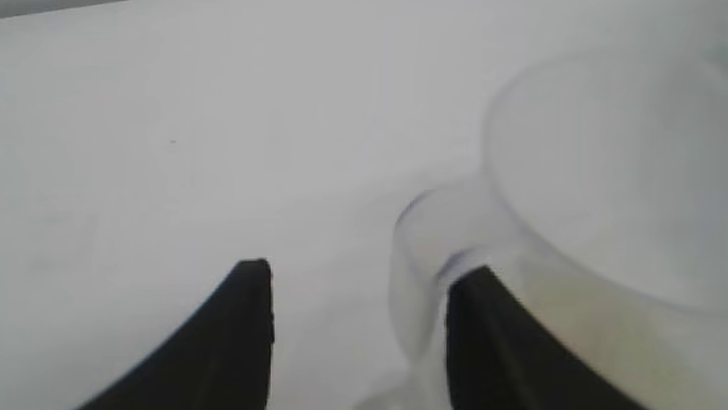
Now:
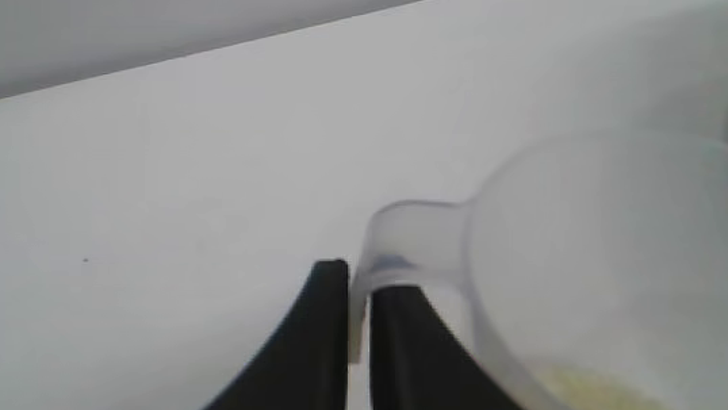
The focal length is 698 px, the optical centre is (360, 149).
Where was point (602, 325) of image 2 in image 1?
[630, 242]
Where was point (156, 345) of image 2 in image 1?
[230, 220]
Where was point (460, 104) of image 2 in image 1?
[517, 46]
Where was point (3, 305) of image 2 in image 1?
[99, 176]
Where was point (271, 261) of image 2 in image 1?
[333, 163]
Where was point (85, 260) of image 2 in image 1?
[170, 147]
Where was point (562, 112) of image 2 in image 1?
[613, 61]
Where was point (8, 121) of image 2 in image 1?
[102, 27]
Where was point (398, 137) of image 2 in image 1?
[456, 69]
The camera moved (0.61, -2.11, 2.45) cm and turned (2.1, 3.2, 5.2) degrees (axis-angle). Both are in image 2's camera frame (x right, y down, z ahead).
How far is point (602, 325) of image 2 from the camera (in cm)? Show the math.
In image 1: (630, 242)
Lens distortion: small
Corrected for the turn = (630, 242) rotated by (-2.1, -3.2, -5.2) degrees = (596, 243)
Shift in y = 243 - 325 = -82 px
Pixels from centre = 243 - 149 = 94 px
Depth = (focal length · move down - pixels from centre · move ahead) / shift = (698 · (-2.11) - 94 · 2.45) / (-82) = (-1472.78 - 230.3) / (-82) = -1703.08 / (-82) = 20.8 cm
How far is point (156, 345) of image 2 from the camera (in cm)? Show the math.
In image 1: (230, 220)
Lens distortion: small
Corrected for the turn = (230, 220) rotated by (-2.1, -3.2, -5.2) degrees = (197, 260)
Shift in y = 260 - 345 = -85 px
Pixels from centre = 260 - 149 = 111 px
Depth = (focal length · move down - pixels from centre · move ahead) / shift = (698 · (-2.11) - 111 · 2.45) / (-85) = (-1472.78 - 271.95) / (-85) = -1744.73 / (-85) = 20.5 cm
